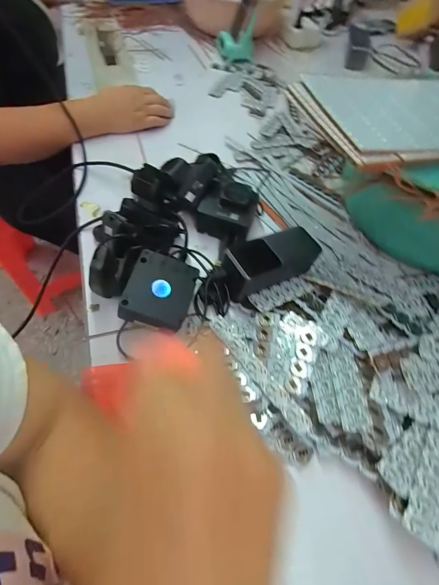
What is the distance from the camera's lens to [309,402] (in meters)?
0.319

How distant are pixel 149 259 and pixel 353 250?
0.963 ft

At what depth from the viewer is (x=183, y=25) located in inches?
31.90

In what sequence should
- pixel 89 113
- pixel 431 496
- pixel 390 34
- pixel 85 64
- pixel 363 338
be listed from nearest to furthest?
pixel 431 496, pixel 363 338, pixel 89 113, pixel 85 64, pixel 390 34

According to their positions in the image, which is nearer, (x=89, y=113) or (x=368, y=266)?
(x=368, y=266)

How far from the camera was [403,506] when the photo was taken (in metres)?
0.257

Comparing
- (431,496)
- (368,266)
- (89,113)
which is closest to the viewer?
(431,496)

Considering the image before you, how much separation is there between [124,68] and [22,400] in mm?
747

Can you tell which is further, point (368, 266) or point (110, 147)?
point (110, 147)

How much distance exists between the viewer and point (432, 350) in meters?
0.307

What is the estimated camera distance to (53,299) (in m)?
1.164

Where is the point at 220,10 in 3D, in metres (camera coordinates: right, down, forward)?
(0.004, -0.784, 0.787)

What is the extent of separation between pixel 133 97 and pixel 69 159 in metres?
0.161

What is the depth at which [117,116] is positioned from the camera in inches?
21.27

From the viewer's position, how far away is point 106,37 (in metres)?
0.725

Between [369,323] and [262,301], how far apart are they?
126 mm

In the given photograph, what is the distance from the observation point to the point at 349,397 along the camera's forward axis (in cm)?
30.0

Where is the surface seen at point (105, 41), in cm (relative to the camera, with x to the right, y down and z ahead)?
(-27.7, -61.6, 70.8)

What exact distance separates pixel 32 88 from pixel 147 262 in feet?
1.515

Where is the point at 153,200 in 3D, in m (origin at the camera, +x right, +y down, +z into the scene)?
(-0.081, -0.115, 0.368)

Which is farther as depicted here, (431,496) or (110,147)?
(110,147)

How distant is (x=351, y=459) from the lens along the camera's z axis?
0.960ft

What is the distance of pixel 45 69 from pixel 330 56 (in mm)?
702
